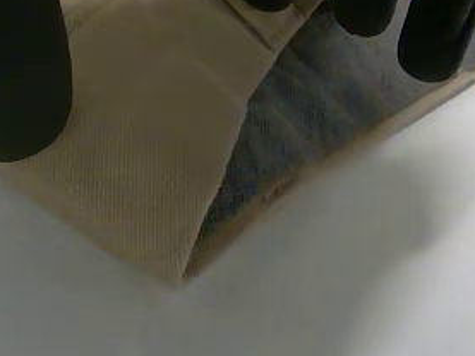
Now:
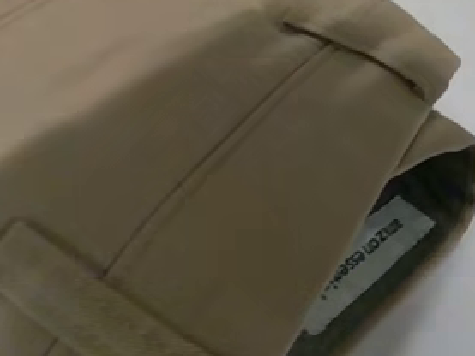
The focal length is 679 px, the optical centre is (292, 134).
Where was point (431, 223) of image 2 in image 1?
moved
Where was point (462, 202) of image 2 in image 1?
moved
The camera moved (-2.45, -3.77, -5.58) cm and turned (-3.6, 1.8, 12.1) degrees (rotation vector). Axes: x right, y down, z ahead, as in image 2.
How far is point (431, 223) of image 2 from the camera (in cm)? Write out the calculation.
Match in image 1: it moved, so can't triangulate
Depth by eye ~ 22.9 cm
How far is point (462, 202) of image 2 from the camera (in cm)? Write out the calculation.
Match in image 1: it moved, so can't triangulate
Depth by eye ~ 23.8 cm
